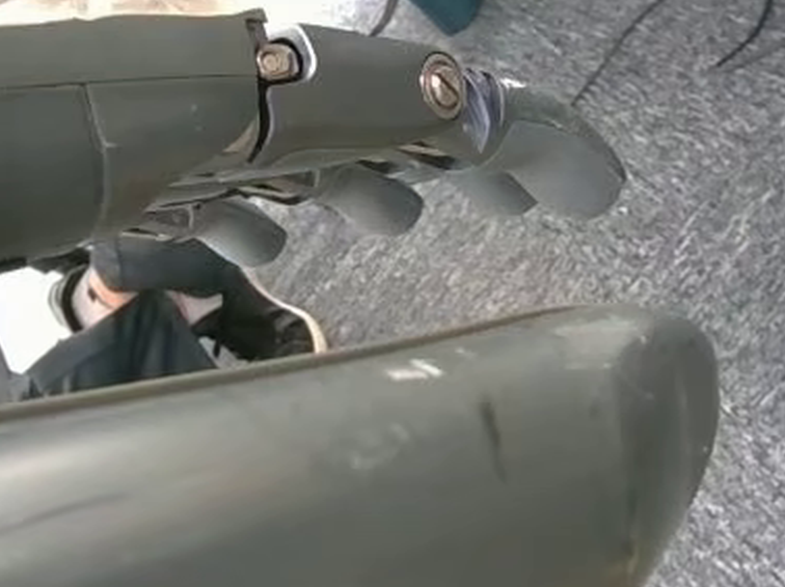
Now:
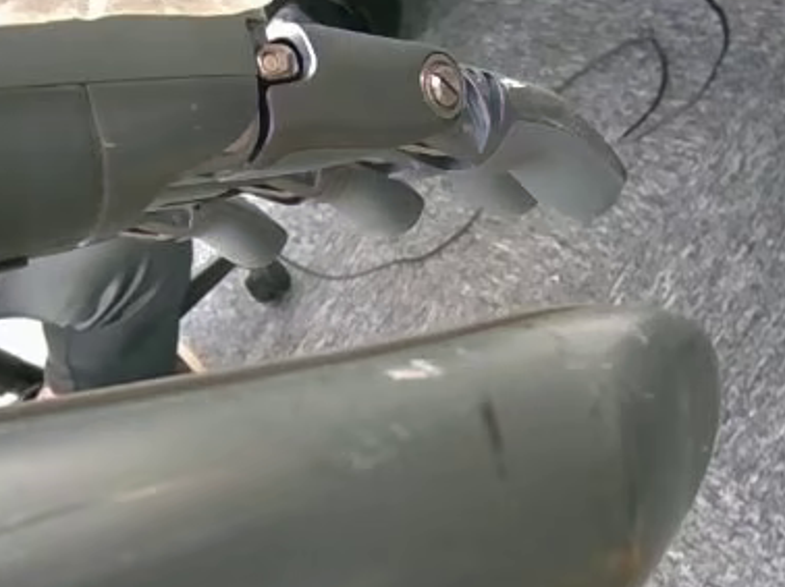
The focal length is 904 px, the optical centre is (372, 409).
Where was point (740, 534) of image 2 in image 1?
[784, 495]
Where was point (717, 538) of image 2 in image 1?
[760, 496]
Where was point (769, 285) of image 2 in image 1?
out of view
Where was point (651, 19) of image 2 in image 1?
out of view
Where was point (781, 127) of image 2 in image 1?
out of view
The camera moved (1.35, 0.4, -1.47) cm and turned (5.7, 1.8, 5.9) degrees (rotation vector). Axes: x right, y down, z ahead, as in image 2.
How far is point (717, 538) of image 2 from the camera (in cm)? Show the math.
Match in image 1: (760, 496)
Lens distortion: small
Corrected for the turn = (760, 496) rotated by (-5.7, -1.8, -5.9) degrees = (743, 547)
Disparity in x = 743 - 717 = 26 px
Pixels from centre = 743 - 372 = 371 px
Depth = (focal length * move right - pixels from centre * move ahead) / disparity = (904 * 1.35 - 371 * (-1.47)) / 26 = (1220.4 - (-545.37)) / 26 = 1765.77 / 26 = 67.9 cm
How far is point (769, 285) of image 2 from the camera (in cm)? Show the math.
Match in image 1: out of view, so can't triangulate
Depth by eye: about 71.7 cm
